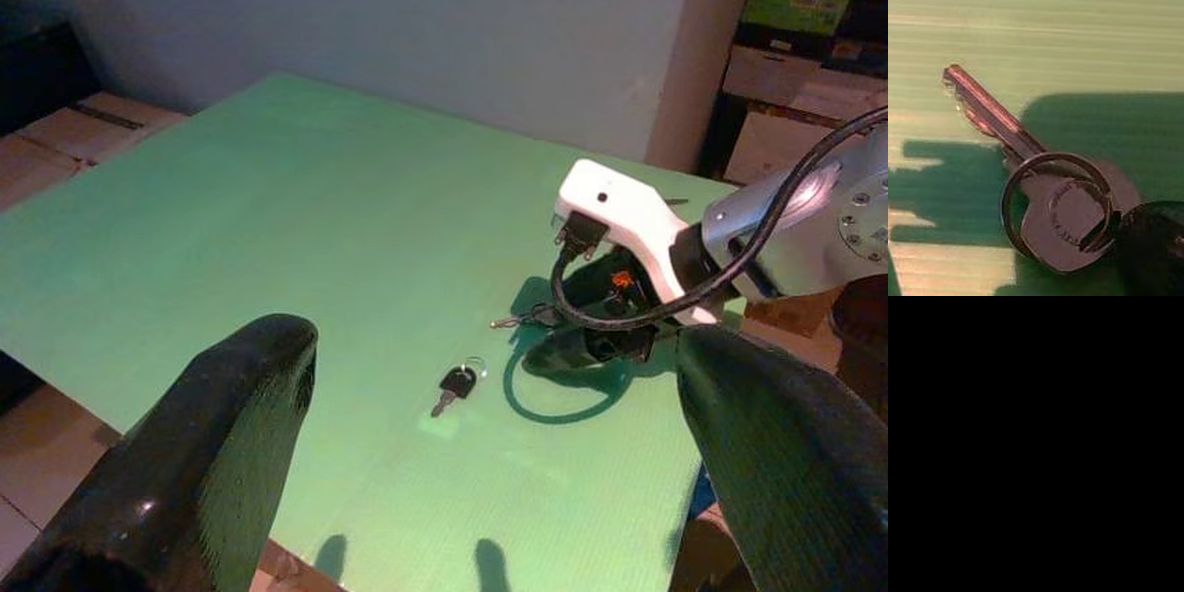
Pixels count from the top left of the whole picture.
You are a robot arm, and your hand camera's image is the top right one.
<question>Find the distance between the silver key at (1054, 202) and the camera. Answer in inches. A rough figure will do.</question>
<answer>4 in</answer>
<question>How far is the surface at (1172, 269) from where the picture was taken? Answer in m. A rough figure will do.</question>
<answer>0.09 m</answer>
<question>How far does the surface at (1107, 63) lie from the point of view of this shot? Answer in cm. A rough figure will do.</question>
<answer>13 cm</answer>
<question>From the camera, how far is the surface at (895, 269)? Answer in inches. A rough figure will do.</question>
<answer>4 in</answer>
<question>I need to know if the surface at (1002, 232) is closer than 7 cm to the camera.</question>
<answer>no</answer>
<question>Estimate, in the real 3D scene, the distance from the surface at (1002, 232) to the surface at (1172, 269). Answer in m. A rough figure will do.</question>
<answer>0.04 m</answer>
